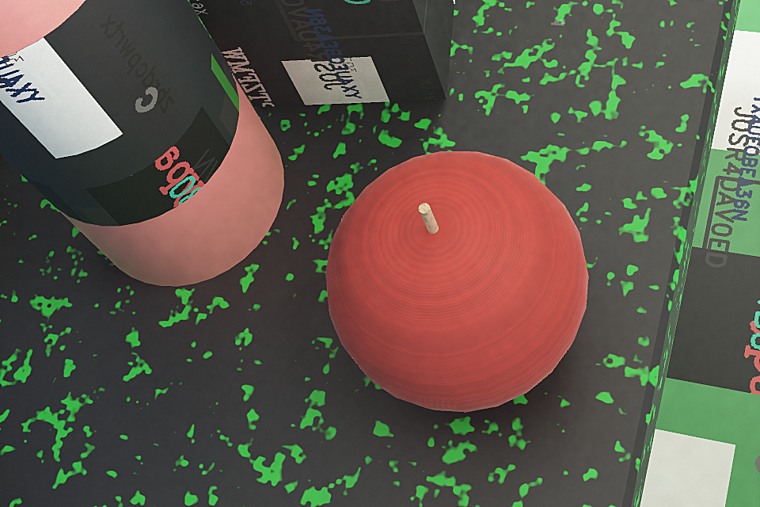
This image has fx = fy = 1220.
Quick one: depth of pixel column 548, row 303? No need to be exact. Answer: 0.27 meters
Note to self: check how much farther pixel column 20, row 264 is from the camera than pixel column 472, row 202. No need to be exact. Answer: 0.09 meters
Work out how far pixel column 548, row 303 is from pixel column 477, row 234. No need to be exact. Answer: 0.02 meters
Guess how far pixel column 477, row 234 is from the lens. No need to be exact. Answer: 0.27 meters
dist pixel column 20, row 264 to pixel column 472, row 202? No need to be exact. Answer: 0.16 meters
